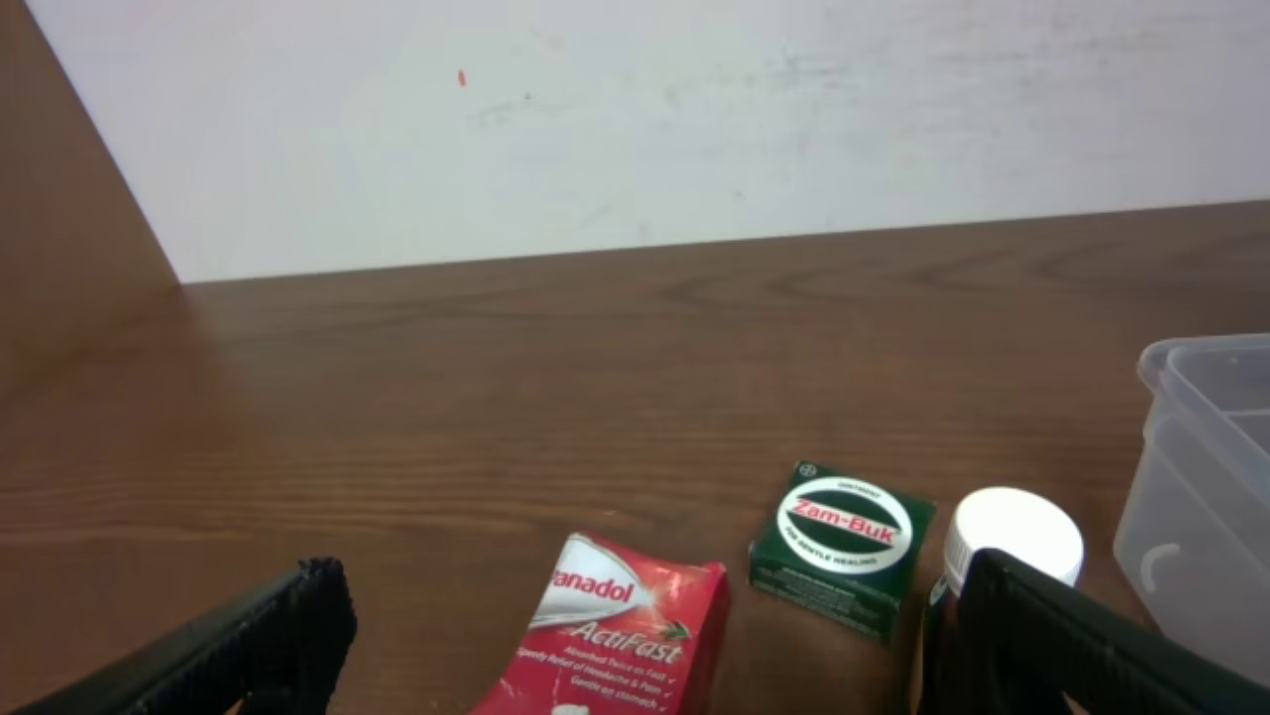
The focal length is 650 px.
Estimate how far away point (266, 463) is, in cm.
40.2
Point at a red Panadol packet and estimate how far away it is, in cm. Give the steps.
Position in the image: (618, 636)
Endpoints: (530, 625), (711, 663)
Apparent span = √((711 − 530)² + (663 − 625)²) = 185 px
Real span ≈ 6.8 cm
Depth = focal length × real span / apparent span = 650 × 6.8 / 185 = 23.9 cm
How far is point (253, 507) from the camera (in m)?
0.366
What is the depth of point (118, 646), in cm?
29.5
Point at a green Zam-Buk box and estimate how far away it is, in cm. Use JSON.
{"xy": [844, 539], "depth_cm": 27.0}
